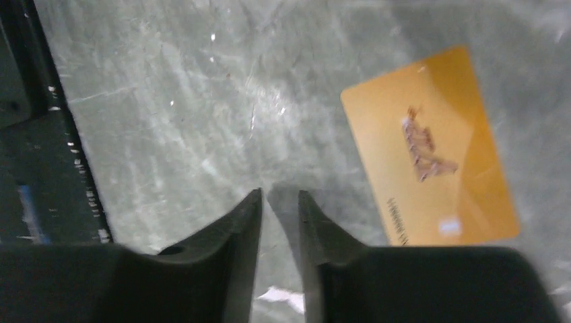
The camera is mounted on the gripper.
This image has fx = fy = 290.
distant one of the spot at (535, 134), the spot at (118, 120) = The spot at (118, 120)
the spot at (343, 245) distance from lens = 7.9 cm
depth gap the spot at (18, 114) vs the spot at (434, 180) = 6.4 cm
the spot at (27, 275)/the spot at (530, 96) farther from lens = The spot at (530, 96)
